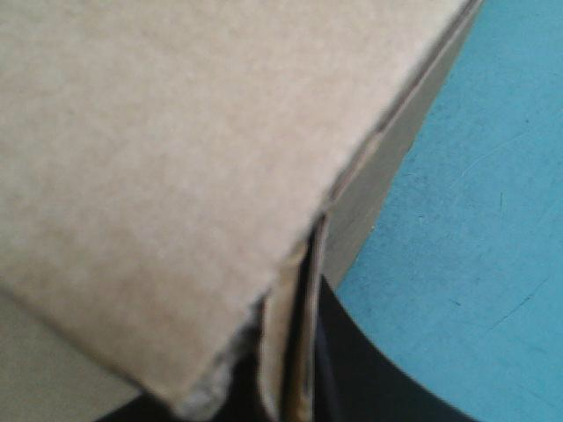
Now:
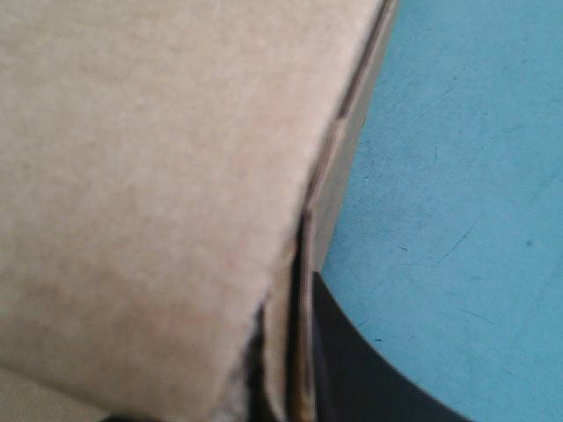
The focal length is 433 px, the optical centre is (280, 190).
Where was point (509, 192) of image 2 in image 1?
out of view
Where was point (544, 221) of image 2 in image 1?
out of view
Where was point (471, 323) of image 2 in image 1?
[528, 400]
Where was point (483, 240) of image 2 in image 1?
[548, 305]
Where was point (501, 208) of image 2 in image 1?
out of view
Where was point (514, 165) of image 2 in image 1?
out of view
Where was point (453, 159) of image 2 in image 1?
[520, 209]
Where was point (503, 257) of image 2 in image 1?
out of view
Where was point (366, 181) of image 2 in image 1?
[419, 220]
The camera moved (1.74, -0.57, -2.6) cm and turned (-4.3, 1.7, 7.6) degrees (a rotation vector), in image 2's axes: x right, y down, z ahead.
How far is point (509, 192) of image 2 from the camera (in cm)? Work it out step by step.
Match in image 1: out of view, so can't triangulate
Depth by eye ≈ 27.0 cm
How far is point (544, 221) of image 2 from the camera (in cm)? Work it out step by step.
Match in image 1: out of view, so can't triangulate
Depth by eye ≈ 26.5 cm
